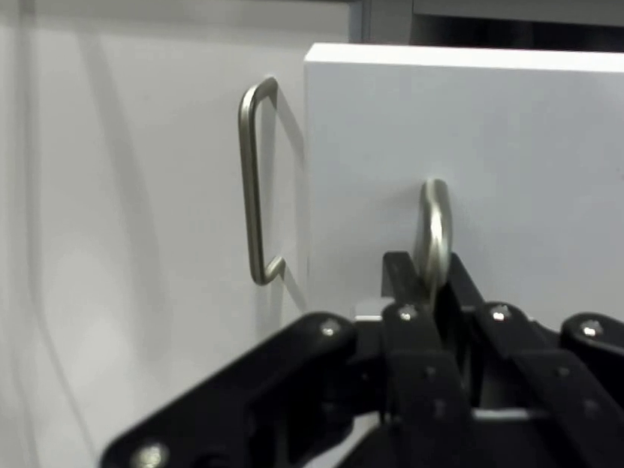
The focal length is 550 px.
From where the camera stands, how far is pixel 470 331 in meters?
0.129

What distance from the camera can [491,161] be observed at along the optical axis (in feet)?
0.507

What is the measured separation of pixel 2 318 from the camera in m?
0.449

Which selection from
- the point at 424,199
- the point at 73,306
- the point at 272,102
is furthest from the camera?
the point at 73,306

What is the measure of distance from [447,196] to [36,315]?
0.380m

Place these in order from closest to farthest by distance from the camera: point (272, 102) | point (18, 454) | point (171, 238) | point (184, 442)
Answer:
point (184, 442), point (272, 102), point (171, 238), point (18, 454)

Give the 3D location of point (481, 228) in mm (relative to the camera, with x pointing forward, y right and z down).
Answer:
(163, 50, -2)

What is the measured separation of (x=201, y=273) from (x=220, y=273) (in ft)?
0.047

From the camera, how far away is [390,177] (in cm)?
16.0

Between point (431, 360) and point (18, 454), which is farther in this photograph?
point (18, 454)

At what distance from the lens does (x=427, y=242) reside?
0.152 m

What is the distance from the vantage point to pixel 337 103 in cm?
15.3

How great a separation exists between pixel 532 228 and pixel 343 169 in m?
0.058

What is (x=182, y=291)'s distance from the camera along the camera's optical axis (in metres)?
0.356

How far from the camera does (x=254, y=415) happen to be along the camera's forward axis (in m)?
0.096

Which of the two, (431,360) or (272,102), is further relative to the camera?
(272,102)

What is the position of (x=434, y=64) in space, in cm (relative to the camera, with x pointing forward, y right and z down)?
(14.6, 3.3, -4.5)

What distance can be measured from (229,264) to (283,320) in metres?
0.047

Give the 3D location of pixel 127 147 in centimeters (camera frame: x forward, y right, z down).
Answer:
(31.3, -10.5, -4.9)

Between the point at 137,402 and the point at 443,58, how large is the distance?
380mm

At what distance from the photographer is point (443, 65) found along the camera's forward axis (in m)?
0.146

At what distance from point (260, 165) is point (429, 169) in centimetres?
14.0

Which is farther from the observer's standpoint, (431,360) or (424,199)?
(424,199)
